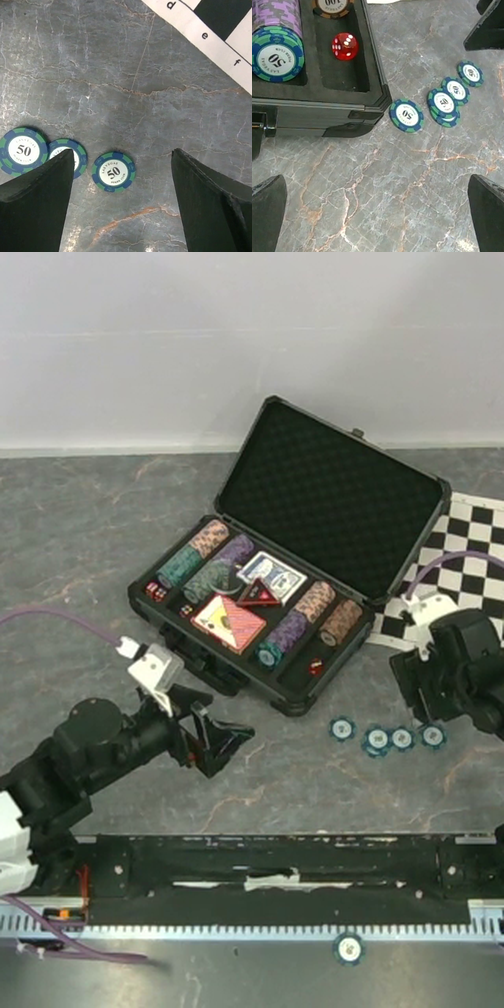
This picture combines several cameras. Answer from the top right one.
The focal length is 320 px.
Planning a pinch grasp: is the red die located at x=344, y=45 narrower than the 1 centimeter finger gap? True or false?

False

